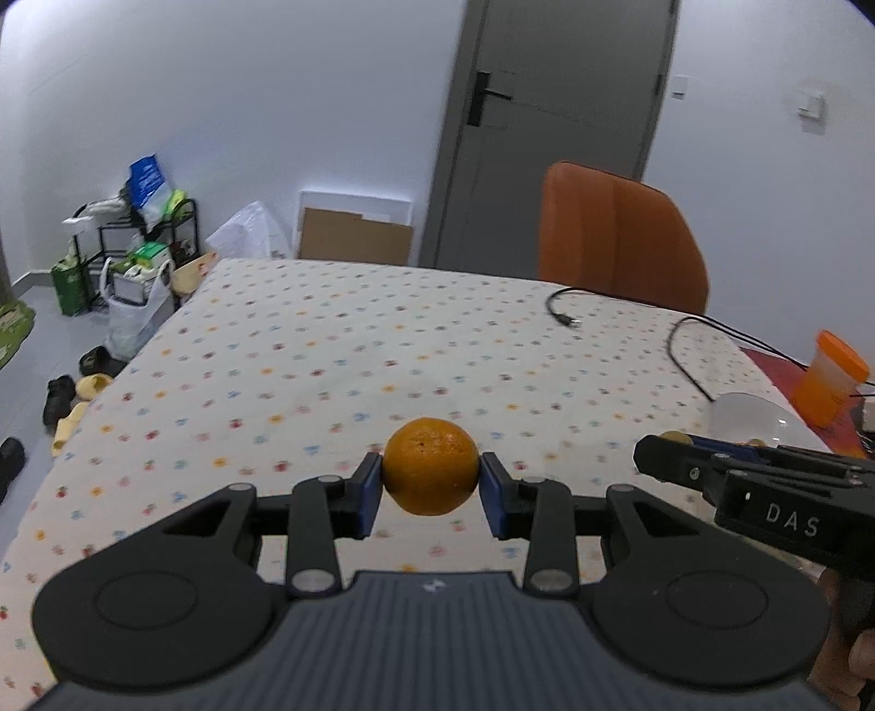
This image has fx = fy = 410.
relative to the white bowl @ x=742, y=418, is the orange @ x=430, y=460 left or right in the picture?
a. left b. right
a
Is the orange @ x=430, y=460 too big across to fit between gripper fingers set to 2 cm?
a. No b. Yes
b
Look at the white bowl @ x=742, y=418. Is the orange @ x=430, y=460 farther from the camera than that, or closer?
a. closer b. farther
a
